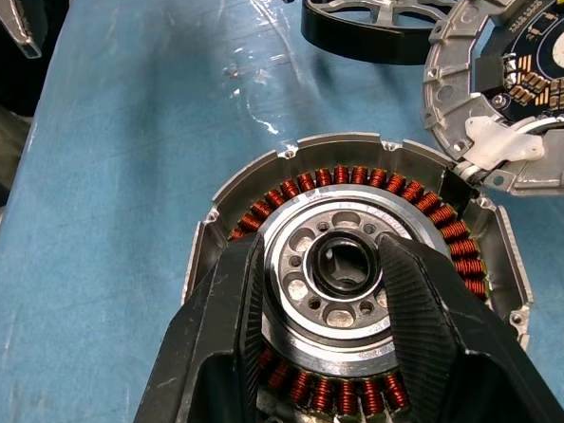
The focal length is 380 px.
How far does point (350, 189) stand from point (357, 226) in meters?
0.015

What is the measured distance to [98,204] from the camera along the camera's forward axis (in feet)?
0.583

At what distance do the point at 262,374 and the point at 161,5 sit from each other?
0.925ft

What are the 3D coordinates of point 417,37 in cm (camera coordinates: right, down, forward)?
(5.8, -7.4, 16.1)

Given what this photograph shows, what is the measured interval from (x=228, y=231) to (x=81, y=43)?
23.7cm

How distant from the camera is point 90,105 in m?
0.225

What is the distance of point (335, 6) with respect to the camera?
0.596 feet

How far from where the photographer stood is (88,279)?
0.155 metres

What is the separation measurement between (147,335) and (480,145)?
128 mm

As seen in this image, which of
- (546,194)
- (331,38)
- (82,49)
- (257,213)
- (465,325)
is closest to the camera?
(465,325)

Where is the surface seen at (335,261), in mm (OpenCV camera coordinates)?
(15, 14, 105)

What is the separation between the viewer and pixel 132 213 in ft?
0.557

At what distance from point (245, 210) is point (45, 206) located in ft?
0.388

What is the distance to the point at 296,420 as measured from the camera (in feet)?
0.307

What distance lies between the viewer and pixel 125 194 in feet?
0.582

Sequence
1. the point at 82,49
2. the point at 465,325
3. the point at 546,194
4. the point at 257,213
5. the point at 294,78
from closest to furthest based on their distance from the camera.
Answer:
1. the point at 465,325
2. the point at 546,194
3. the point at 257,213
4. the point at 294,78
5. the point at 82,49

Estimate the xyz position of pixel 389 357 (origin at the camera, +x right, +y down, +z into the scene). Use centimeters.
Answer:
(2.7, 3.6, 9.4)

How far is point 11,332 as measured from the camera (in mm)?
148

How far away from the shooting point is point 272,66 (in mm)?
213

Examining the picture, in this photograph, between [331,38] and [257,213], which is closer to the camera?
[257,213]

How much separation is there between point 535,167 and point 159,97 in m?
0.188

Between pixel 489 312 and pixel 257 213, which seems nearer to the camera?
pixel 489 312
